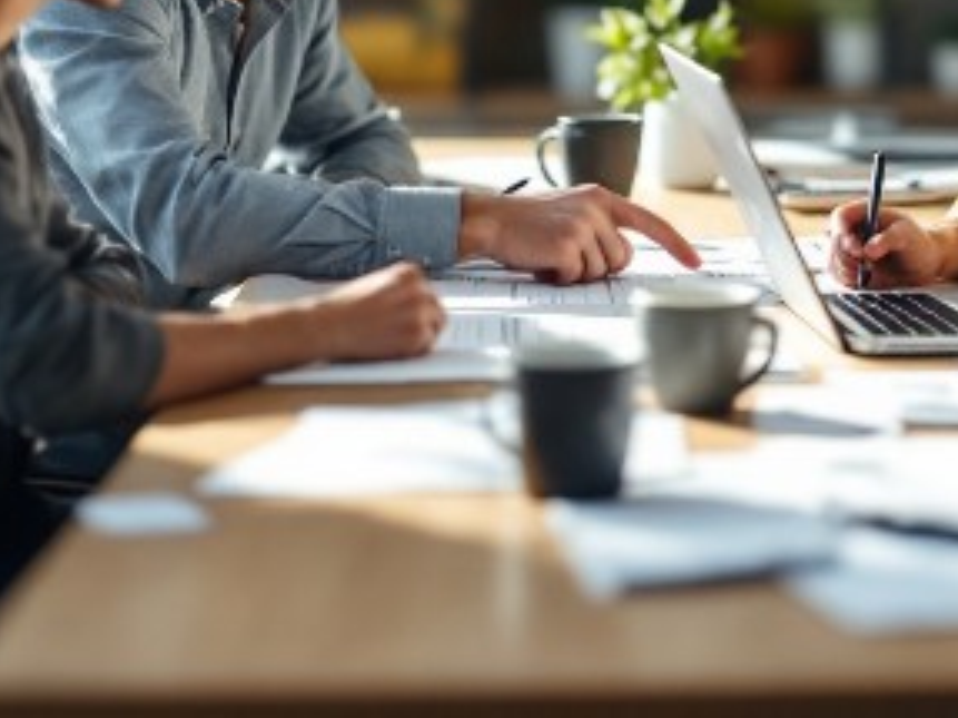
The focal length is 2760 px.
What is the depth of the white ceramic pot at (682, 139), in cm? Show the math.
Opposite edges: (676, 97), (676, 190)
Real size ≈ 9.9 cm
Size in pixels = 190 - 97 = 93 px
Depth = focal length · real size / size in pixels = 2760 · 9.9 / 93 = 293.8 cm
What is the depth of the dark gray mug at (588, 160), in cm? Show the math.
Opposite edges: (534, 154), (640, 154)
Real size ≈ 10.4 cm
Size in pixels = 640 - 534 = 106 px
Depth = focal length · real size / size in pixels = 2760 · 10.4 / 106 = 270.8 cm
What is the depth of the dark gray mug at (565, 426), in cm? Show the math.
Opposite edges: (572, 337), (572, 500)
Real size ≈ 8.8 cm
Size in pixels = 500 - 337 = 163 px
Depth = focal length · real size / size in pixels = 2760 · 8.8 / 163 = 149.0 cm
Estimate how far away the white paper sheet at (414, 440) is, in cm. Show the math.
Opposite edges: (205, 474), (689, 459)
Real size ≈ 28.4 cm
Size in pixels = √((689 - 205)² + (474 - 459)²) = 484 px
Depth = focal length · real size / size in pixels = 2760 · 28.4 / 484 = 162.0 cm
